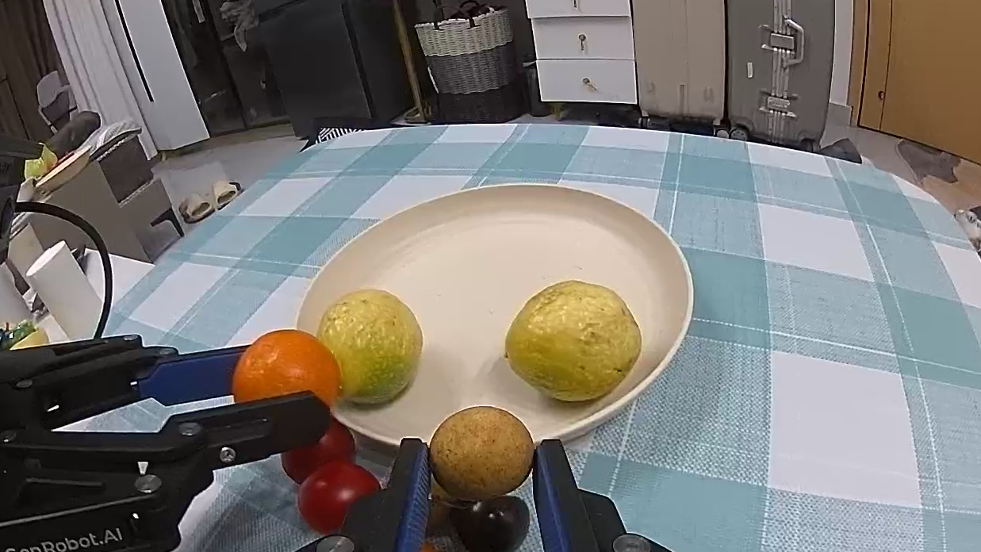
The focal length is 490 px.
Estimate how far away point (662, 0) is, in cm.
124.2
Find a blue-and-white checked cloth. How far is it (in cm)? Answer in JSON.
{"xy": [846, 420], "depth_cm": 17.7}
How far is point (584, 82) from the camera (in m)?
1.603
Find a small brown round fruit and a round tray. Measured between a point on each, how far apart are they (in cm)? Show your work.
Small brown round fruit: pixel (480, 449), depth ~ 11.6 cm
Round tray: pixel (467, 256), depth ~ 30.3 cm
Difference across the image ~ 7.9 cm
Depth difference = 30.3 - 11.6 = 18.7 cm
Straight-line distance = sqrt(difference across the image**2 + depth difference**2) = sqrt(7.9**2 + 18.7**2) = 20.3 cm
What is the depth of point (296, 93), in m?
1.929
